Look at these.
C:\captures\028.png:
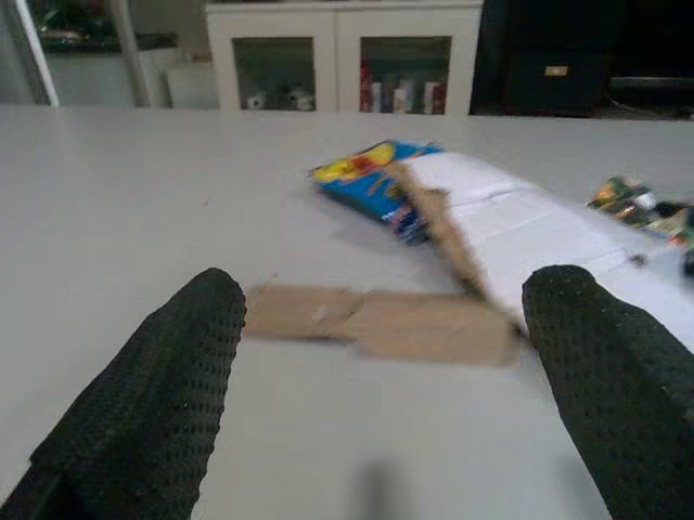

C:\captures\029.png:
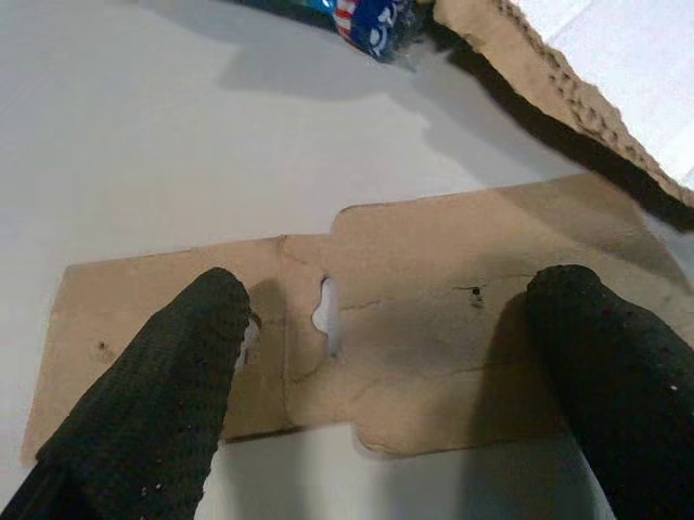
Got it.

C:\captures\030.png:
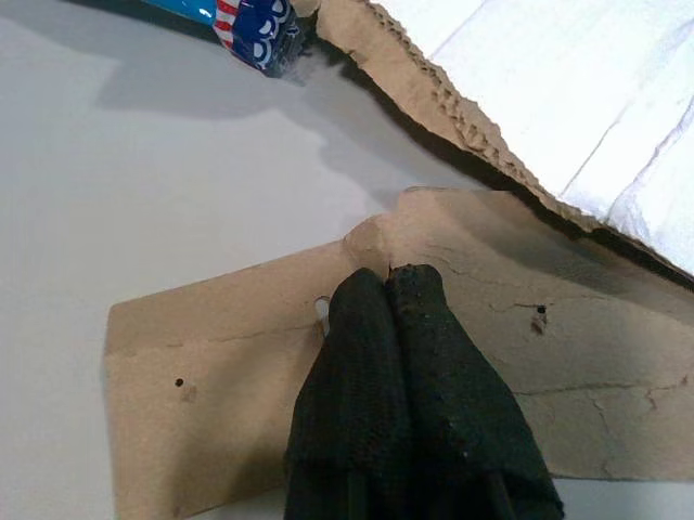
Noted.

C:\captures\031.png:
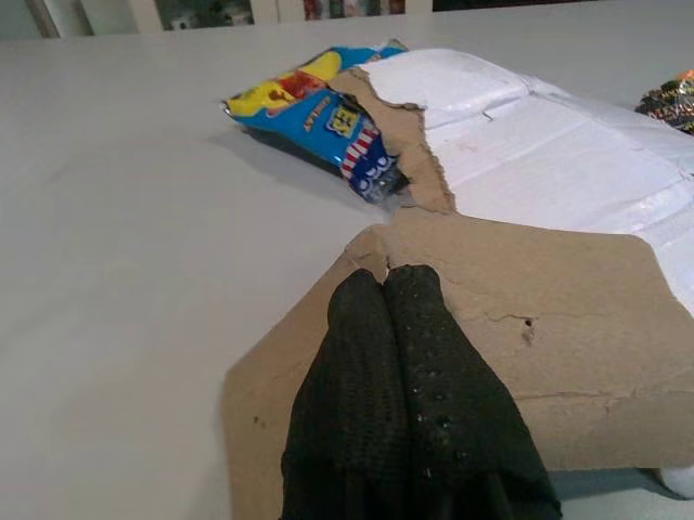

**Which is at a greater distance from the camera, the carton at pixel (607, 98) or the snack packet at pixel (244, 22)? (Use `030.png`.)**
The snack packet.

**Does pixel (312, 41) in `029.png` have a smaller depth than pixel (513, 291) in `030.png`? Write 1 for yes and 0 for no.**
0

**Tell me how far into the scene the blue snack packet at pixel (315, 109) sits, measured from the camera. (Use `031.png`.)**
~24.6 centimetres.

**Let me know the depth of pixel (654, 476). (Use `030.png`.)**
~8.8 centimetres.

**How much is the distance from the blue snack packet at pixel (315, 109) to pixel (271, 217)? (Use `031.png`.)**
~6.9 centimetres.

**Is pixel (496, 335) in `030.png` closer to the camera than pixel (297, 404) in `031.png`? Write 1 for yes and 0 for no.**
0

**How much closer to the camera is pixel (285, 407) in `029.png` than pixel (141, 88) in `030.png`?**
5.5 centimetres.

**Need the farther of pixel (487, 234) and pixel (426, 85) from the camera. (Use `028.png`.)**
Pixel (426, 85).

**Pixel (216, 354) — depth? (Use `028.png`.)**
~8.4 centimetres.

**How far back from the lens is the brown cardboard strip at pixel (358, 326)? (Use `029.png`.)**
~11.2 centimetres.

